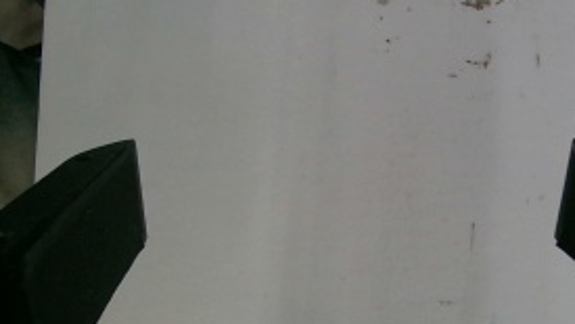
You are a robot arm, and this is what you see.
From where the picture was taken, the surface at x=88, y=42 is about 10 in away.
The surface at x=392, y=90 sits 10 in from the camera.
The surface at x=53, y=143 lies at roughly 10 in from the camera.
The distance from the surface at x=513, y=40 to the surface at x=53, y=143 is 10 in.
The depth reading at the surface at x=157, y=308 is 10 in.
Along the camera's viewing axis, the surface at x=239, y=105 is 10 in out.
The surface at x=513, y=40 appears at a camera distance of 10 in.
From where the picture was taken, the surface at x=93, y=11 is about 10 in away.
